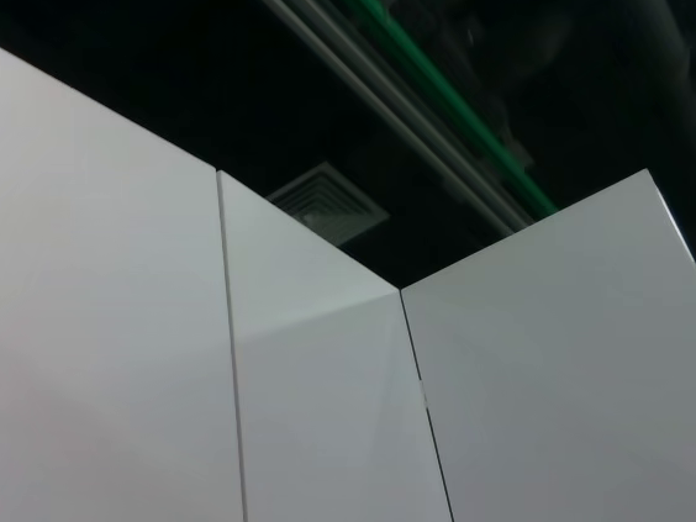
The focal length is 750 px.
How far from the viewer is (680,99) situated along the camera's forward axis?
12.566 feet

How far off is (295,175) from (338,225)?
43.7cm

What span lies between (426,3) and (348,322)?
7.035 feet

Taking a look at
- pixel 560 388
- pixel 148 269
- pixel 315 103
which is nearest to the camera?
pixel 148 269

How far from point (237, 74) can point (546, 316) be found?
208.6 centimetres

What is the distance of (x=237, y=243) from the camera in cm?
86.5

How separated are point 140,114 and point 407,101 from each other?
1032 mm

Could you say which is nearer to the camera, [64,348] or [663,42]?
[64,348]

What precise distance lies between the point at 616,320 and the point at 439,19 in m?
2.230

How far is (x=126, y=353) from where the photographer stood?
63.7 centimetres

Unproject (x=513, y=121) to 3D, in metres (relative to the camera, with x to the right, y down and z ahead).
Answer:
(0.804, -0.676, 3.648)

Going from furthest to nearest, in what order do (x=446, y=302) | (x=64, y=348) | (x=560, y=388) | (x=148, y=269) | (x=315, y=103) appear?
(x=315, y=103) > (x=446, y=302) > (x=560, y=388) > (x=148, y=269) > (x=64, y=348)

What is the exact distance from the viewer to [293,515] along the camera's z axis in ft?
2.329

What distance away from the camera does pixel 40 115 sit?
702mm

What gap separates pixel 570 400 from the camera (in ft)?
3.139

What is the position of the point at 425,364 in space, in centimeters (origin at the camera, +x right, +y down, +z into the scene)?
(11.5, 15.5, 111.8)

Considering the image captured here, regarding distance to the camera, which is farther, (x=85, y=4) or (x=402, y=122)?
(x=402, y=122)

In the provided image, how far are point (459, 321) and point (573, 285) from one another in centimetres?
17.6

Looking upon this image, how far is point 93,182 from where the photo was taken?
0.713 metres

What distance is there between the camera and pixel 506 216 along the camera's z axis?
379.8 centimetres

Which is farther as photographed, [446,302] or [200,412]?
[446,302]

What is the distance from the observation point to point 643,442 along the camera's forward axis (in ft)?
2.905

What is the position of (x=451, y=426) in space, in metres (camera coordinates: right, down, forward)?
(0.143, 0.231, 1.043)
